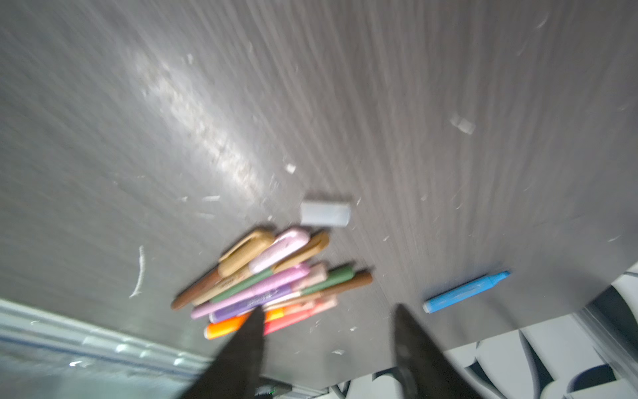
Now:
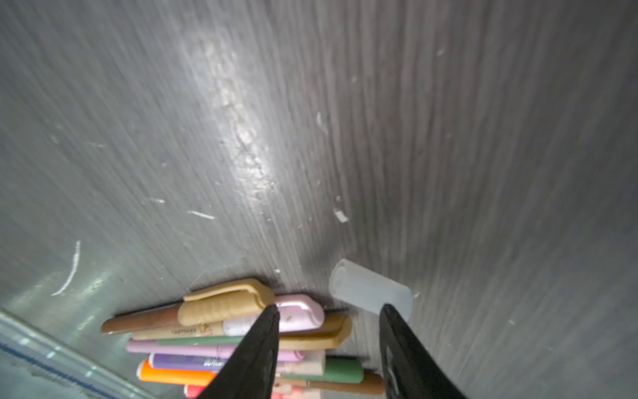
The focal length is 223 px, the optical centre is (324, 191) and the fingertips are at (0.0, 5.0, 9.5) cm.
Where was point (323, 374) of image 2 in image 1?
[326, 280]
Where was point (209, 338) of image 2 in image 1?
[243, 281]
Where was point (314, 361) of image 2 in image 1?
[317, 274]
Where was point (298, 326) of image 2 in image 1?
[294, 247]
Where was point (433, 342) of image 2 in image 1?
[387, 232]
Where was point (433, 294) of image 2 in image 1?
[367, 197]
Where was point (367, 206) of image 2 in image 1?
[301, 157]
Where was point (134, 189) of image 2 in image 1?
[168, 196]
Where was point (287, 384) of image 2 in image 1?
[310, 300]
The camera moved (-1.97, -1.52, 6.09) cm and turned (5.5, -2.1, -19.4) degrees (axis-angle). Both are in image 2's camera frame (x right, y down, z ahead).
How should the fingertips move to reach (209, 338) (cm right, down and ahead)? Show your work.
Match in image 1: (243, 281)
Lens distortion: small
With the camera's turn undone = (243, 281) rotated by (-5.5, 2.1, 19.4) degrees = (220, 273)
Parallax in y = 273 - 338 = -65 px
Pixels from centre = 273 - 191 = 82 px
Depth = (focal length * move down - pixels from centre * move ahead) / parallax = (223 * (-1.52) - 82 * 6.09) / (-65) = (-338.96 - 499.38) / (-65) = -838.34 / (-65) = 12.9 cm
Right of the camera ~ -6.7 cm
Down from the camera ~ 8.0 cm
From the fingertips = (right, down, depth) - fingertips = (-6.7, 8.0, 12.9) - (0.0, 5.0, 9.5) = (-6.7, 3.0, 3.4) cm
Would closing now pinch that exact spot? no
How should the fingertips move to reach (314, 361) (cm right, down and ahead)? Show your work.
Match in image 1: (317, 274)
Lens distortion: small
With the camera's turn undone = (317, 274) rotated by (-5.5, 2.1, 19.4) degrees = (293, 293)
Parallax in y = 293 - 361 = -68 px
Pixels from centre = 293 - 191 = 102 px
Depth = (focal length * move down - pixels from centre * move ahead) / parallax = (223 * (-1.52) - 102 * 6.09) / (-68) = (-338.96 - 621.18) / (-68) = -960.14 / (-68) = 14.1 cm
Right of the camera ~ -0.7 cm
Down from the camera ~ 10.1 cm
From the fingertips = (right, down, depth) - fingertips = (-0.7, 10.1, 14.1) - (0.0, 5.0, 9.5) = (-0.7, 5.1, 4.6) cm
Would closing now pinch that exact spot? no
